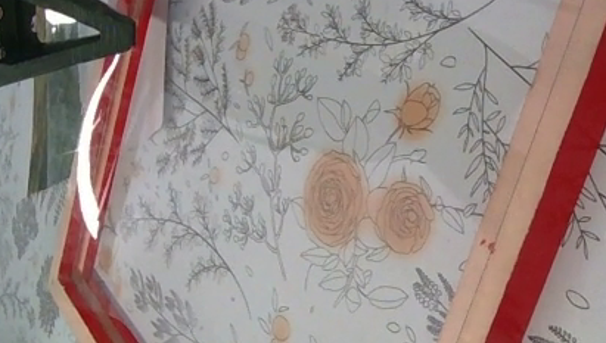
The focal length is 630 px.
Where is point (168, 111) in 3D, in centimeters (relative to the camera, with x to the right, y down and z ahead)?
(-7.6, -3.5, 38.4)

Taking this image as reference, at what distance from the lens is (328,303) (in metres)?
0.259

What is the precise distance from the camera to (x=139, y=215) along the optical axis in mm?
407

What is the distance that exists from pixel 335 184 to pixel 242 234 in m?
0.072

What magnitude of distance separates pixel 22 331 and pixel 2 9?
32.8 centimetres

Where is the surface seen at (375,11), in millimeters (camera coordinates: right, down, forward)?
(29, -63, 249)

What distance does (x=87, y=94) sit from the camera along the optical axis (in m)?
0.492

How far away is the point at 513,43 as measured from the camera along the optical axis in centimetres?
19.5

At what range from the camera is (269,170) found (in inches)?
11.78

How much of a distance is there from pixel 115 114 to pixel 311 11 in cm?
19.8

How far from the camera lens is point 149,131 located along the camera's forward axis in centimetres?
40.3

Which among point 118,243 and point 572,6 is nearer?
point 572,6

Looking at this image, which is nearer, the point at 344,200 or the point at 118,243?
the point at 344,200

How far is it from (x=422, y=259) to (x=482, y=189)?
0.036 metres

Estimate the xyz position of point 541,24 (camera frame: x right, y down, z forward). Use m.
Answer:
(0.074, -0.046, 0.187)

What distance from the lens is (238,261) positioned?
31.5 cm

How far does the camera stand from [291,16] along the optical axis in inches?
11.57

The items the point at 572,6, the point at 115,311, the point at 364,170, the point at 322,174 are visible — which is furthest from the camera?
the point at 115,311

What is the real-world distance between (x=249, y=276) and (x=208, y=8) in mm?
150

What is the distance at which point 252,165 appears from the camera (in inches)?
12.20

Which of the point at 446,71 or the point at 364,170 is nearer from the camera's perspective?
the point at 446,71

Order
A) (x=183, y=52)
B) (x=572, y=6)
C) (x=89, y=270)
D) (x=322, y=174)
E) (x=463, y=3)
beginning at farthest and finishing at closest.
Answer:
(x=89, y=270)
(x=183, y=52)
(x=322, y=174)
(x=463, y=3)
(x=572, y=6)

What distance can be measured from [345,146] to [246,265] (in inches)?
3.42
